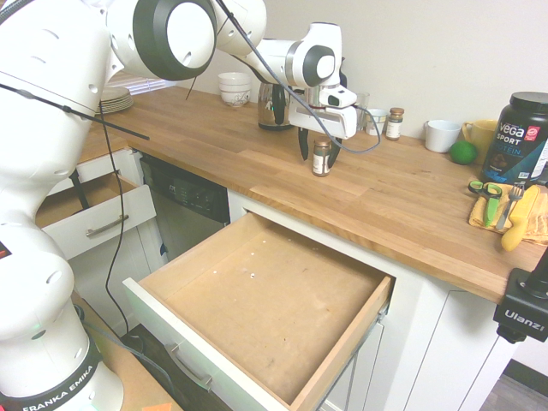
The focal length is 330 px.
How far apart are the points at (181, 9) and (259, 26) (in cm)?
19.4
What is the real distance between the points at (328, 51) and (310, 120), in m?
0.201
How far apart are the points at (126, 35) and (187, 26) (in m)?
0.072
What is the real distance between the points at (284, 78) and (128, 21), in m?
0.418
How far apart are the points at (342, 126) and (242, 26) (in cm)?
38.5
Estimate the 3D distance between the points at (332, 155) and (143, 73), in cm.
56.0
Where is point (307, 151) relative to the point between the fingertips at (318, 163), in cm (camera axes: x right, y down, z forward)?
-3.0, -3.5, 1.1
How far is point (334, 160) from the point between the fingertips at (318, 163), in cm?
5.5
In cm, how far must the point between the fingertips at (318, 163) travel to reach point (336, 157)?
6.1
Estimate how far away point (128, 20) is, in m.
0.369
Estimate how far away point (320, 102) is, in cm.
80.6
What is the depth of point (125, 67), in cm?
42.7
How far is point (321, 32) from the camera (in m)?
0.720
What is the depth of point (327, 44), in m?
0.724
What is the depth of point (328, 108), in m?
0.811
